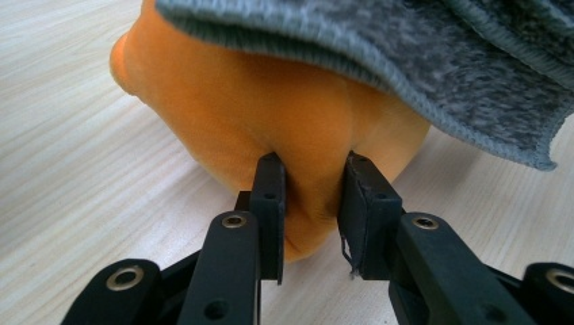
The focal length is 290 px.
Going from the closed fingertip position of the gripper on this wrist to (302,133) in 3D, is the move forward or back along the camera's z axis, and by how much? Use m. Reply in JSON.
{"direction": "back", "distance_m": 0.019}

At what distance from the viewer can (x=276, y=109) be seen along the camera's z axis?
93mm

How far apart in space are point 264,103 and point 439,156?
12.7 centimetres

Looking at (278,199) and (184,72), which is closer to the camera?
(278,199)

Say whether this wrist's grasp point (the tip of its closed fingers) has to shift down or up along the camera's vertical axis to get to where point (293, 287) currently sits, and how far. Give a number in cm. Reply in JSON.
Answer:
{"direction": "down", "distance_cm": 4.8}

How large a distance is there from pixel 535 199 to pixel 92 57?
0.995ft

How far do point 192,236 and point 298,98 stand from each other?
3.54 inches

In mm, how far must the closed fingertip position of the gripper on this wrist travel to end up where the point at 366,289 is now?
57

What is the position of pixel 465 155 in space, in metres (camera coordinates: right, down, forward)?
(0.106, -0.005, 0.175)

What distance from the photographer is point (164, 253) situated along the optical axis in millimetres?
136

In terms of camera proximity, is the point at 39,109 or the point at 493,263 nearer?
the point at 493,263

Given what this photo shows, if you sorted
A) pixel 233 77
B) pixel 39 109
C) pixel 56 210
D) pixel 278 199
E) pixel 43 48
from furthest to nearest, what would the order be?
pixel 43 48
pixel 39 109
pixel 56 210
pixel 233 77
pixel 278 199

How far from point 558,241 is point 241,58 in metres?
0.174

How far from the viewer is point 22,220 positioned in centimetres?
14.3

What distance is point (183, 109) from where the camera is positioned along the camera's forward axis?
0.108 metres

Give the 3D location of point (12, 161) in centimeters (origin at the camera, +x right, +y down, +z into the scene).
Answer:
(-15.3, 0.0, 16.3)

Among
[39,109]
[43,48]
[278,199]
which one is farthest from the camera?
[43,48]

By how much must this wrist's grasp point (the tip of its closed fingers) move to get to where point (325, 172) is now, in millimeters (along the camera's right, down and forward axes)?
(2, -4, -21)

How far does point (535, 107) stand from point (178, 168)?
0.161 m

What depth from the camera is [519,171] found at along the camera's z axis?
0.168 metres

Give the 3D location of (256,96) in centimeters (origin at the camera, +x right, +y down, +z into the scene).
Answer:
(-1.0, -2.1, 9.4)

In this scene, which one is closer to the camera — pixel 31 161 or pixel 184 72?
pixel 184 72

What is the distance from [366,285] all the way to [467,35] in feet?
0.342

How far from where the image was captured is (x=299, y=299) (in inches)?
5.00

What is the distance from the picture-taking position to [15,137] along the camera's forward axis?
6.80 inches

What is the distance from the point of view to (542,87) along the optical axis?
9.6 centimetres

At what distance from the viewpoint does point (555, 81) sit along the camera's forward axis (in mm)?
93
